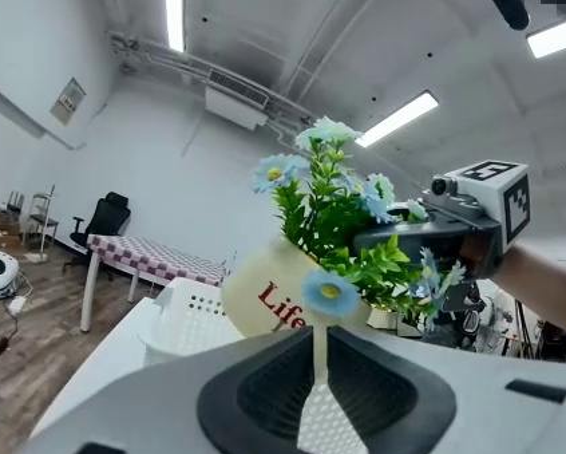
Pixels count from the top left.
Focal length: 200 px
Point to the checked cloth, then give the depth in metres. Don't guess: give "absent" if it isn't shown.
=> (149, 257), 1.36 meters
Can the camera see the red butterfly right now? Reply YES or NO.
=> NO
